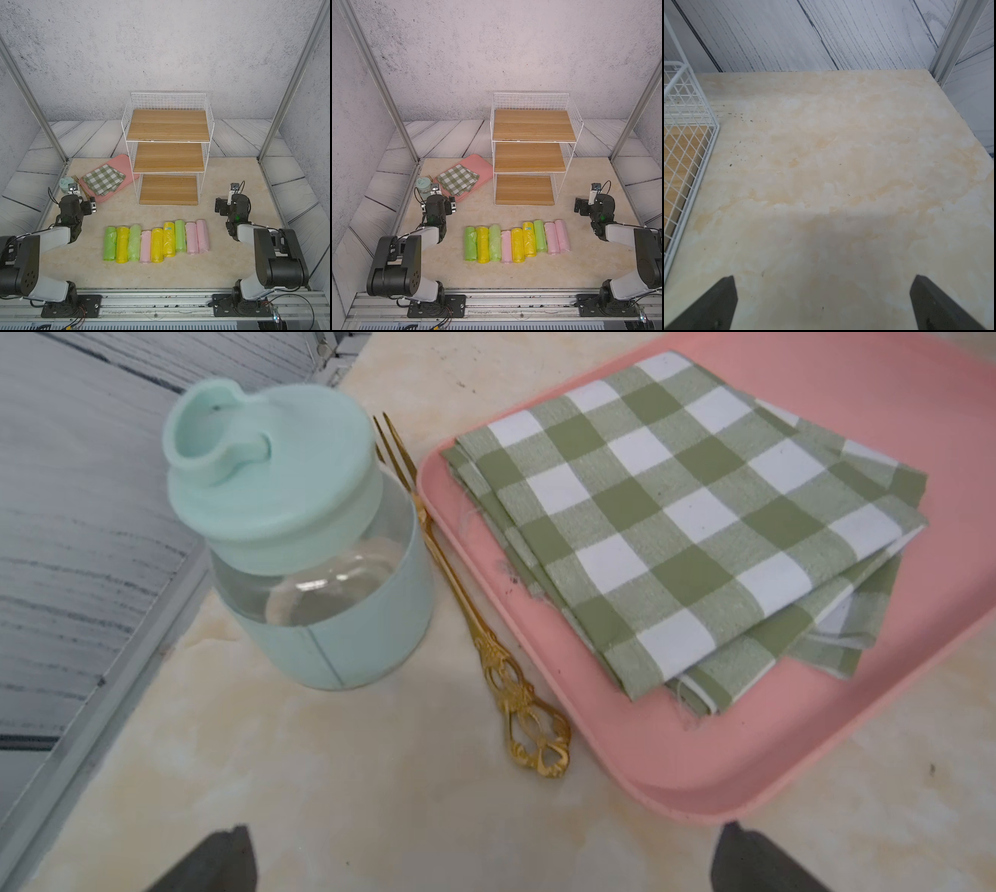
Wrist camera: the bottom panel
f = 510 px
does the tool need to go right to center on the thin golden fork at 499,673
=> yes
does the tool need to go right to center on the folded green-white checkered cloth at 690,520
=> yes
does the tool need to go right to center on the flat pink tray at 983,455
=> yes
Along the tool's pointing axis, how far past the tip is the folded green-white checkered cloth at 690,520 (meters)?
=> 0.152 m
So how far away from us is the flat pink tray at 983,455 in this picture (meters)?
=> 0.253 m
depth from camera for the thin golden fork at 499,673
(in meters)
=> 0.209 m
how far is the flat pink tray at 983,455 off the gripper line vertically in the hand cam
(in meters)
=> up 0.017 m
